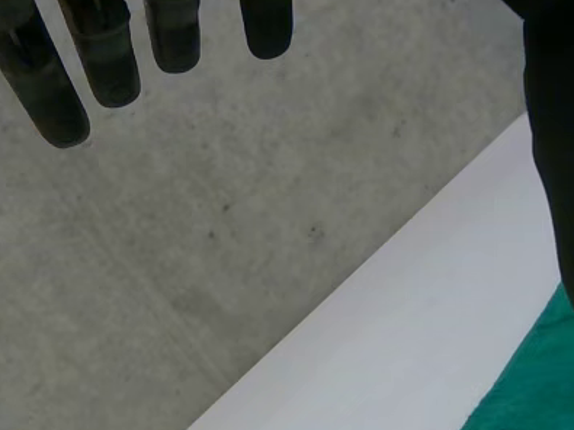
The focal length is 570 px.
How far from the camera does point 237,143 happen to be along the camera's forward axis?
0.719 meters

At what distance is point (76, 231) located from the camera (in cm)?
62.1

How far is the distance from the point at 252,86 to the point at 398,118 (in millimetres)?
222

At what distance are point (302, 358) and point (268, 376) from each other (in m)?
0.048

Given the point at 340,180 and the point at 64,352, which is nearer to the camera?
the point at 64,352

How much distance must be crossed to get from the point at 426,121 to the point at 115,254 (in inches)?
19.02

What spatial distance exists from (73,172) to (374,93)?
16.54 inches

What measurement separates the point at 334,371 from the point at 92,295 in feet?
0.928

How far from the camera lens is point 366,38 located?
0.831 m

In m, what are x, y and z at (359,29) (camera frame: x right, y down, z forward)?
(0.102, -0.258, 0.828)

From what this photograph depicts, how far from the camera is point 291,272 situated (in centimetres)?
71.5

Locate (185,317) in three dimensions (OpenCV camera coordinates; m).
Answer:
(-0.117, 0.118, 0.650)

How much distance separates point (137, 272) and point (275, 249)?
0.172 meters

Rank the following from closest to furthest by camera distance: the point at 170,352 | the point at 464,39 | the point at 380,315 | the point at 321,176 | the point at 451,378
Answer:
the point at 451,378 → the point at 380,315 → the point at 170,352 → the point at 321,176 → the point at 464,39

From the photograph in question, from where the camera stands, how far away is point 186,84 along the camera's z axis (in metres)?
0.706

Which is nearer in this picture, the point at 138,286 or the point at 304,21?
the point at 138,286

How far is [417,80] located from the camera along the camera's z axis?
854mm

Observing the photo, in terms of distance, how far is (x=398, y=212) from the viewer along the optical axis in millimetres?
798

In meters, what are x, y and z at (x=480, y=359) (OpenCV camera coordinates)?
(0.128, 0.096, 0.371)

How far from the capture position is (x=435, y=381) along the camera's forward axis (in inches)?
15.07

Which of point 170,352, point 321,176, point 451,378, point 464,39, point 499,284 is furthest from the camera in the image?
point 464,39

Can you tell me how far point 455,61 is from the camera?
0.891m

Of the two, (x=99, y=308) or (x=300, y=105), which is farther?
(x=300, y=105)
